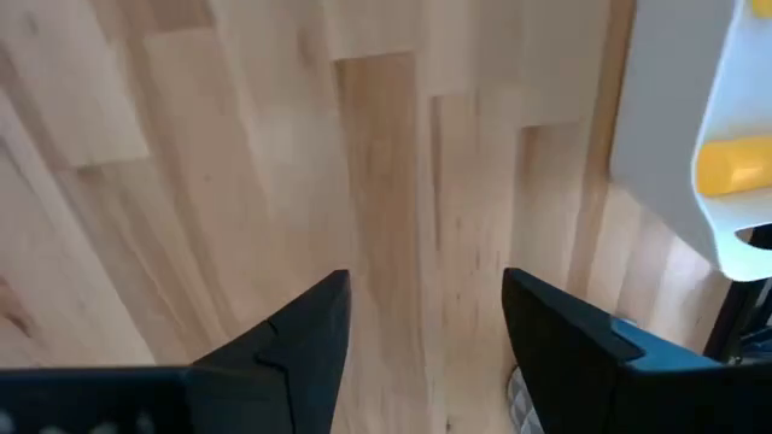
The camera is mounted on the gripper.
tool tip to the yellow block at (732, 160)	20.9 cm
